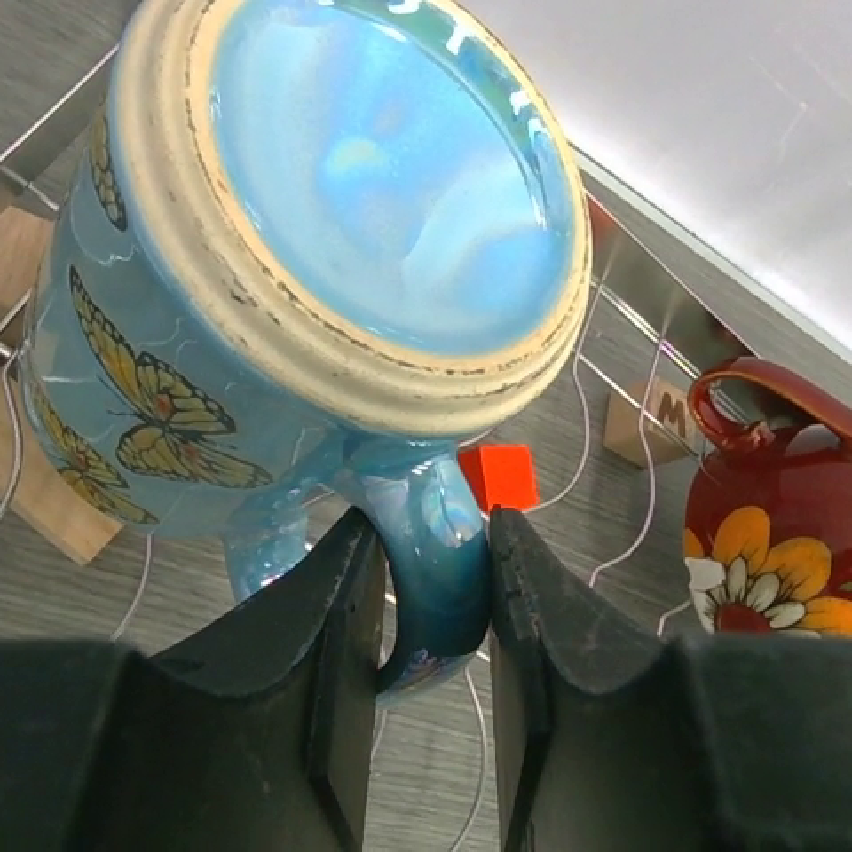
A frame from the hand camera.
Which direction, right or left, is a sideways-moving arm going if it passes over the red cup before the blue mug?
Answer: left
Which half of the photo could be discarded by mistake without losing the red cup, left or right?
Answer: left
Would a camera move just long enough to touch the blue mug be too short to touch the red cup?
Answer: yes
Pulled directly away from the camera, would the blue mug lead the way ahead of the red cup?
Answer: no
